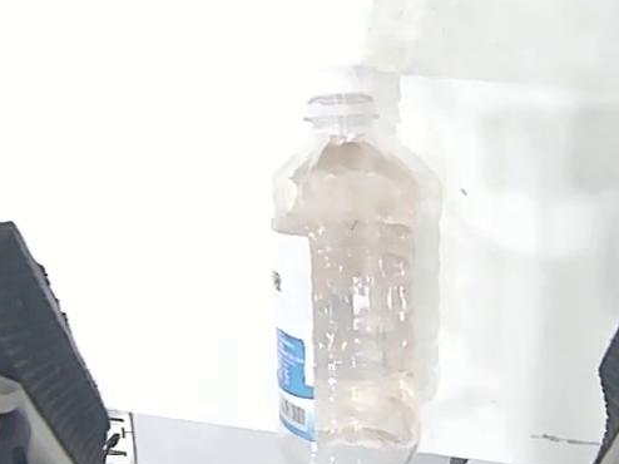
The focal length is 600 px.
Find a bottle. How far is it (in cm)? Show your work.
Location: (343, 226)
Edge pixels: (275, 289), (415, 291)
Span in the image = √((415 - 275)² + (291 - 289)²) = 140 px
Physical span ≈ 6.2 cm
Depth = focal length × physical span / span in the image = 600 × 6.2 / 140 = 26.6 cm
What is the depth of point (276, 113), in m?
0.288
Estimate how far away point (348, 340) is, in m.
0.252
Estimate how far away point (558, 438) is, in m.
0.302
